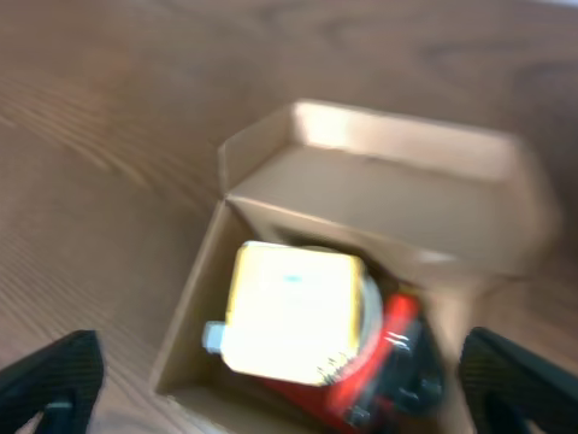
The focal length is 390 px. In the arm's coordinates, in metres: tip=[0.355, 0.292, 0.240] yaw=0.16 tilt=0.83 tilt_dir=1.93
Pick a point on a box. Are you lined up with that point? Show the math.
Box: pixel (412, 192)
Going straight down, the gripper lands at: (330, 368)
Gap right in the image ≈ 0.065 m
Gap up in the image ≈ 0.134 m
Image right, in the arm's axes = (cos(yaw), sin(yaw)) = (cos(0.16), sin(0.16)) = (0.987, 0.159)
Image up, in the arm's axes = (-sin(yaw), cos(yaw)) = (-0.159, 0.987)
Move = gap right × image right + gap up × image up = 0.065 × (0.987, 0.159) + 0.134 × (-0.159, 0.987) = (0.043, 0.143) m
Goal = tip + move = (0.355, 0.292) + (0.043, 0.143) = (0.398, 0.435) m
Distance to move = √(0.043² + 0.143²) = 0.149 m
Lined up (within 0.02 m)? 0.149 ≥ 0.02, so no
